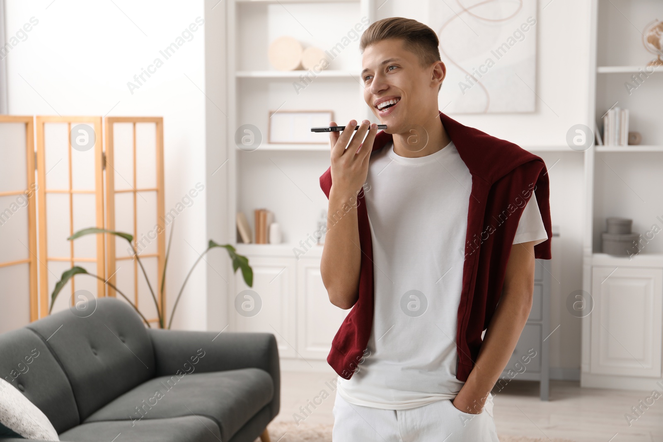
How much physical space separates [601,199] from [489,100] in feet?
3.23

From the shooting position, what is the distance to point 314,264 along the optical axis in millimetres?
4098

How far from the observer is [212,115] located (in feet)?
12.8

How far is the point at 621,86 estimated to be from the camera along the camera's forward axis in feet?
12.4

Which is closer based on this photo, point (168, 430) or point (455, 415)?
point (455, 415)

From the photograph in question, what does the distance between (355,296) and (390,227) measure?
0.17m

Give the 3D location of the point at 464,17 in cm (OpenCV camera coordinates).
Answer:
(87, -133, 383)

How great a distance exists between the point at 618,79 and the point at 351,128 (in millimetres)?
3266

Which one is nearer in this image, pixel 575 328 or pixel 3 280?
pixel 3 280

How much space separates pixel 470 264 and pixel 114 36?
11.4ft

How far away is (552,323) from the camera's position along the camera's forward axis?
3.94 m

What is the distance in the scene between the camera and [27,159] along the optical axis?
11.0 ft

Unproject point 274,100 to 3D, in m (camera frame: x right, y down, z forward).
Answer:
(-0.41, -0.87, 4.24)

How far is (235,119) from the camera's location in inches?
165

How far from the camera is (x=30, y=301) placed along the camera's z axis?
3.44m

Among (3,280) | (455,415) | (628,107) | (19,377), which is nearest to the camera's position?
(455,415)

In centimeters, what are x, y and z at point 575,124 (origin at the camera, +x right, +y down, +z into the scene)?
(159, -63, 382)

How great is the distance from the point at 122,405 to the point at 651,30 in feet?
12.0

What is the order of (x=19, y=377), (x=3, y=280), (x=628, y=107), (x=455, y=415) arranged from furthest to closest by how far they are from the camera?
(x=628, y=107)
(x=3, y=280)
(x=19, y=377)
(x=455, y=415)

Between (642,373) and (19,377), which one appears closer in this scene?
(19,377)

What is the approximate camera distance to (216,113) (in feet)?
13.0

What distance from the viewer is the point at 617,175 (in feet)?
12.6

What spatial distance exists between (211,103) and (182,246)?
0.97m
